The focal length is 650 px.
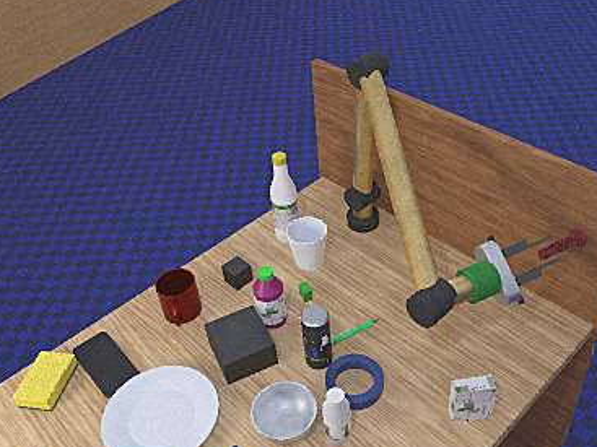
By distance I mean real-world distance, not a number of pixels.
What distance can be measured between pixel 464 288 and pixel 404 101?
47.5cm

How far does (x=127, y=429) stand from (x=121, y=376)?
12.2cm

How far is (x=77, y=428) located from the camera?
1211 millimetres

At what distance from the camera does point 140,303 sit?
4.718 feet

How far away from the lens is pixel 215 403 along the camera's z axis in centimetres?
120.1

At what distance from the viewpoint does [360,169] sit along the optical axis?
1441 millimetres

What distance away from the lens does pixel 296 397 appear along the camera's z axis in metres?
1.193

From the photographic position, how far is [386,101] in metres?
1.230

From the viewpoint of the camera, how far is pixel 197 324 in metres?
1.377

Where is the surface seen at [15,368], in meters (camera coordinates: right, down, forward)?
(-1.018, 0.521, 2.397)

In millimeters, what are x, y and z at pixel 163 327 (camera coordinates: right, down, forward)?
(-282, 218, 1378)

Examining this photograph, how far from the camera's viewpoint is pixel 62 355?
1.303 m

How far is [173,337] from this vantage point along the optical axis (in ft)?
4.448

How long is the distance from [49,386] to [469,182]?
91.7 cm

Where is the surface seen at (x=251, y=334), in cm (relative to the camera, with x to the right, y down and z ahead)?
(-9.0, 21.4, 126.5)
